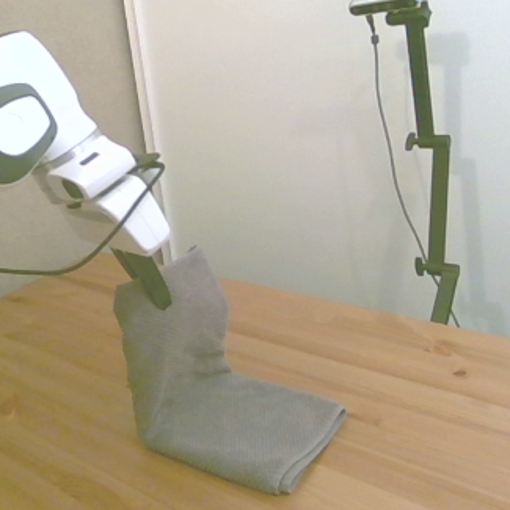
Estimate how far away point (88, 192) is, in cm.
60.0
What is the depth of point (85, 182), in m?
0.60
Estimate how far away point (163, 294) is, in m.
0.73
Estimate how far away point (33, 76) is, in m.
0.61
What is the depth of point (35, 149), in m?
0.57
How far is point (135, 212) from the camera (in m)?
0.61
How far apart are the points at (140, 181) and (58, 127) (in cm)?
9.8
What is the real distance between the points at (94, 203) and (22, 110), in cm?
11.4
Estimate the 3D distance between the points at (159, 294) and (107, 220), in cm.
12.9
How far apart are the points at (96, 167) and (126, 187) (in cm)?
3.5
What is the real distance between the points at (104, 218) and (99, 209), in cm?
1.1
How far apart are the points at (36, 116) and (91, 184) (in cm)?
8.2
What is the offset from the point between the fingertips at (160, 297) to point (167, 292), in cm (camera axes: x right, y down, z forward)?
0.8, -0.6, -0.5
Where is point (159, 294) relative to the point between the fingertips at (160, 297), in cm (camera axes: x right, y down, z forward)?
-0.1, -0.6, -1.1
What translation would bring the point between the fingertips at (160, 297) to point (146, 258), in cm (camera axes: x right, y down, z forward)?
-1.5, -5.0, -3.1
